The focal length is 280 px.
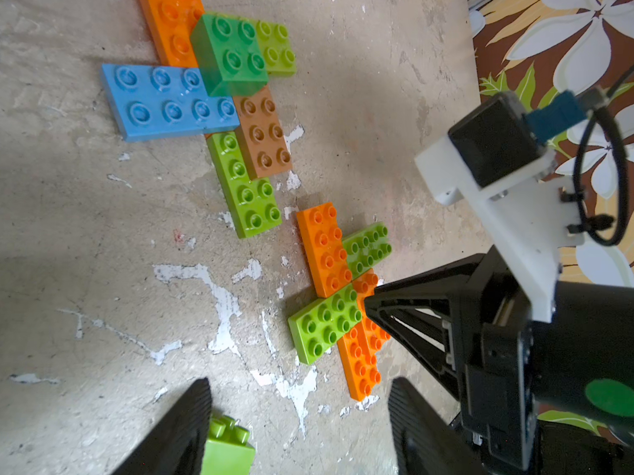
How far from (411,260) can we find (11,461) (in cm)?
33.6

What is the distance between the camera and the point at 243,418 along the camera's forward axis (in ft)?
0.580

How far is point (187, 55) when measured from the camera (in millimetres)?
149

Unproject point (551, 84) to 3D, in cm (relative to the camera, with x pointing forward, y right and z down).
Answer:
(58.3, 46.9, -28.8)

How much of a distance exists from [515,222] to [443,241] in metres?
0.287

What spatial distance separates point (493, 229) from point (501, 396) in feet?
0.218

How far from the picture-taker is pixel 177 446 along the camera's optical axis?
0.068m

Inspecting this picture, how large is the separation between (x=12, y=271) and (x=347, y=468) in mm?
260

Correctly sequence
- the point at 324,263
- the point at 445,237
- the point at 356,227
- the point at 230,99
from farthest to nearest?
the point at 445,237
the point at 356,227
the point at 324,263
the point at 230,99

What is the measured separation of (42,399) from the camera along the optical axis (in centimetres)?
11.4

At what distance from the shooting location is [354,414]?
0.816ft

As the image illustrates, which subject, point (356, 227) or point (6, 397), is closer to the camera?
point (6, 397)

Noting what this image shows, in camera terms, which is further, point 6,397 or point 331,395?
point 331,395

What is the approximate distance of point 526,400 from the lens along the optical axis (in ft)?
0.405

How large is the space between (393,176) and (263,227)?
198 millimetres

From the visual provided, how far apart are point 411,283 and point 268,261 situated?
10.2cm

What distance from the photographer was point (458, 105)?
1.655 feet

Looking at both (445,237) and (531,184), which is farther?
(445,237)

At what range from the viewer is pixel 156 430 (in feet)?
0.225

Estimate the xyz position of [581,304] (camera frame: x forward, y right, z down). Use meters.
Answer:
(0.129, 0.116, 0.028)

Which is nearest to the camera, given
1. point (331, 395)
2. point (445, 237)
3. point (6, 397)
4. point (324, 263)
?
point (6, 397)

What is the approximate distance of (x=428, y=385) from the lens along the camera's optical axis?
344mm

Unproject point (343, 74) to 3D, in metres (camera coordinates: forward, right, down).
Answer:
(0.280, 0.026, -0.152)
